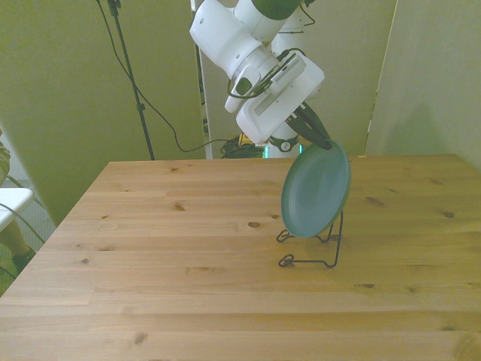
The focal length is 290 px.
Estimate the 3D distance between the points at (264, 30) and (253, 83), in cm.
12.0
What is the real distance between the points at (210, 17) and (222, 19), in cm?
2.2
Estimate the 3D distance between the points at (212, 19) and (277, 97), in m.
0.173
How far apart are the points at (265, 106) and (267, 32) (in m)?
0.149
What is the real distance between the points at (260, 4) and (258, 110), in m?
0.179
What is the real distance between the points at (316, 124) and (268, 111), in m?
0.098
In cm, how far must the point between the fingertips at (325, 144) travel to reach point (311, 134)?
3.9
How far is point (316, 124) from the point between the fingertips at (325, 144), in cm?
4.4
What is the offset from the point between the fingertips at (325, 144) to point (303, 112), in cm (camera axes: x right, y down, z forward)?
-4.7, -5.8, -1.5
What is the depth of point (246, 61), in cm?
50.9
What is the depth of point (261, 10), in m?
0.516
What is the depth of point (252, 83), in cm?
51.0
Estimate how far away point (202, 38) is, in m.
0.520
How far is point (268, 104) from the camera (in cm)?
53.0
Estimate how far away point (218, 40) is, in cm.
50.9
